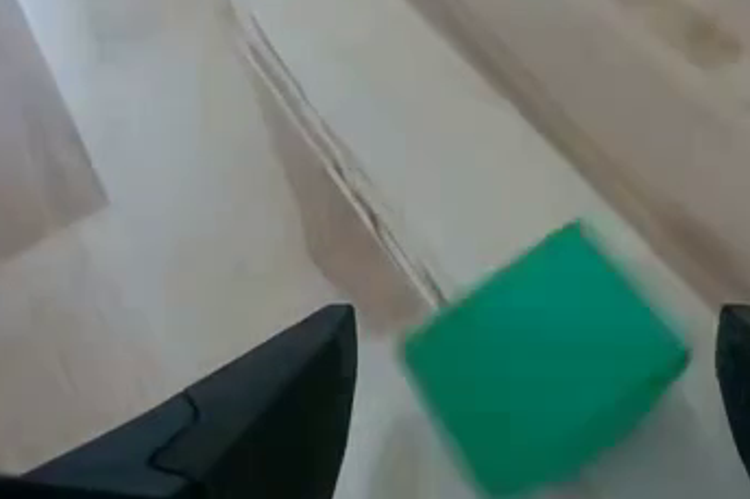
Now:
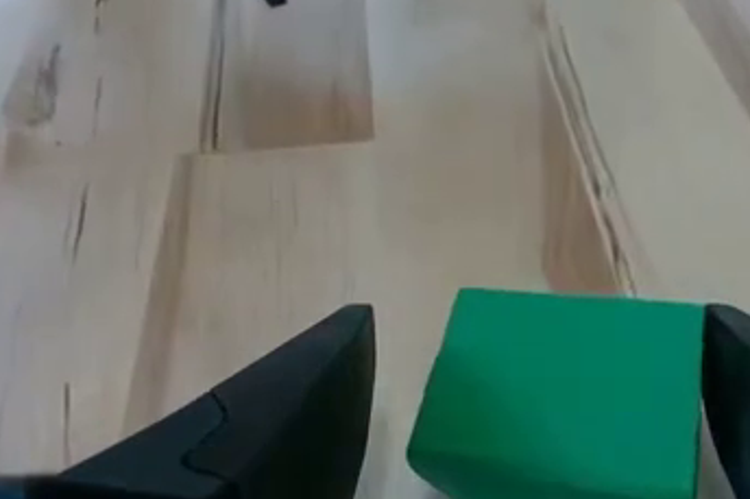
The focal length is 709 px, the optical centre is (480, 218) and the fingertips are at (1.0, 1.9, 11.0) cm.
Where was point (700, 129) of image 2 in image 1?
[414, 76]
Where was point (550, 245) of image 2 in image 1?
[314, 242]
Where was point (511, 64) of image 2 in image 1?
[218, 68]
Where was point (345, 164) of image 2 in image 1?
[89, 241]
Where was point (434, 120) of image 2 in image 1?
[162, 160]
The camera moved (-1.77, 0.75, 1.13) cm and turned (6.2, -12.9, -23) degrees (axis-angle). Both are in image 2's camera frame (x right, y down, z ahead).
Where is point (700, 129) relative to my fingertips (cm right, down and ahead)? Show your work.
In image 1: (414, 76)
Lens distortion: small
With the camera's turn undone = (414, 76) rotated by (-6.2, 12.9, 23) degrees = (616, 169)
Shift in x = 616 − 700 = -84 px
Pixels from centre = 616 − 480 = 136 px
Depth = (focal length × move right − pixels from centre × move ahead) ÷ shift = (709 × (-1.77) − 136 × 1.13) ÷ (-84) = (-1254.93 − 153.68) ÷ (-84) = -1408.61 ÷ (-84) = 16.8 cm
Right of the camera = (x − centre x) × depth ÷ focal length = (700 − 480) × 16.8 ÷ 709 = 5.2 cm
Down from the camera = (y − centre y) × depth ÷ focal length = (129 − 218) × 16.8 ÷ 709 = -2.1 cm
Offset = (right, down, depth) − fingertips = (5.2, -2.1, 16.8) − (1.0, 1.9, 11.0) = (4.2, -4.0, 5.8) cm
Would closing now pinch that exact spot? no
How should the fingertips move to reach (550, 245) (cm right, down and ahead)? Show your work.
In image 1: (314, 242)
Lens distortion: small
With the camera's turn undone = (314, 242) rotated by (-6.2, 12.9, 23) degrees = (461, 282)
Shift in x = 461 − 550 = -89 px
Pixels from centre = 461 − 480 = -19 px
Depth = (focal length × move right − pixels from centre × move ahead) ÷ shift = (709 × (-1.77) − (-19) × 1.13) ÷ (-89) = (-1254.93 − (-21.47)) ÷ (-89) = -1233.46 ÷ (-89) = 13.9 cm
Right of the camera = (x − centre x) × depth ÷ focal length = (550 − 480) × 13.9 ÷ 709 = 1.4 cm
Down from the camera = (y − centre y) × depth ÷ focal length = (245 − 218) × 13.9 ÷ 709 = 0.5 cm
Offset = (right, down, depth) − fingertips = (1.4, 0.5, 13.9) − (1.0, 1.9, 11.0) = (0.4, -1.4, 2.9) cm
Would closing now pinch that exact spot? no
